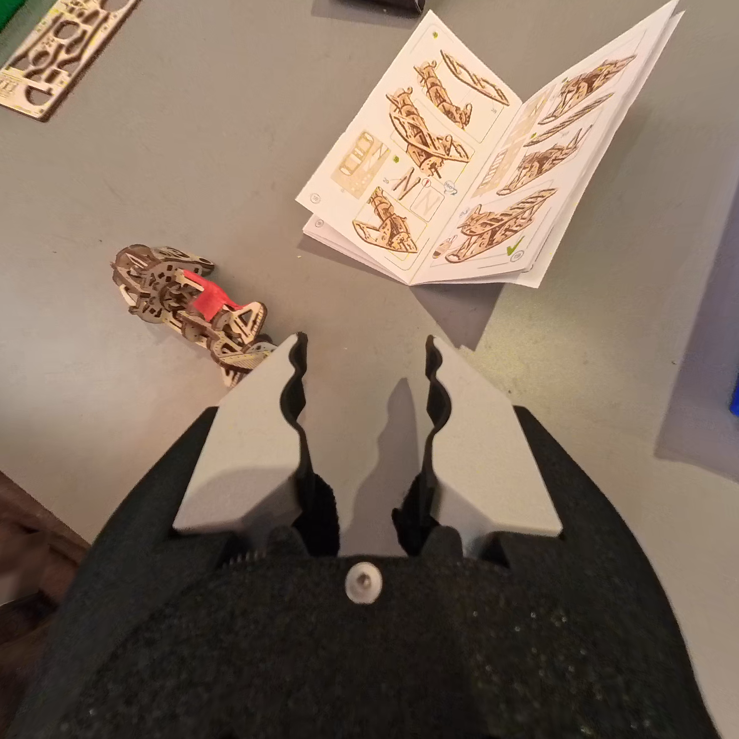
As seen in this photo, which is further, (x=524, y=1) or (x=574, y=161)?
(x=524, y=1)

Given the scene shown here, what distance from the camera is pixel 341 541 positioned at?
181mm

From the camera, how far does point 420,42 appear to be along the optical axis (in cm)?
20.5

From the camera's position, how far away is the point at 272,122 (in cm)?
25.6

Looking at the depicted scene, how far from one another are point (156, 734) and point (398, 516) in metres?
0.156

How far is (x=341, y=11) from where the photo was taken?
0.273 meters

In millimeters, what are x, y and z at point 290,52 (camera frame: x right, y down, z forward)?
(-69, -276, 270)

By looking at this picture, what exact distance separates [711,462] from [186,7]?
55.5cm

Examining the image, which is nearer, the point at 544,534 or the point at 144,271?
the point at 544,534

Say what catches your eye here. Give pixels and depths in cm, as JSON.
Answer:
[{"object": "open instruction booklet", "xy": [480, 160], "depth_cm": 22.1}]

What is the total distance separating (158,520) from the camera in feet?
0.205

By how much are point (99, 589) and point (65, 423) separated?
239 millimetres

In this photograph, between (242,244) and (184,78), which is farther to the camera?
(184,78)

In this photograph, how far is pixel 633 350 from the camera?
7.22 inches

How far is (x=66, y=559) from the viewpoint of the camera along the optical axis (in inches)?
7.80

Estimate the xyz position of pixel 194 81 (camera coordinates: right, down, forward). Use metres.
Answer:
(-0.156, -0.258, 0.277)

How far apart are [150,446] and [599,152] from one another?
0.300 m

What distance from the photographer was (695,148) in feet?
0.672
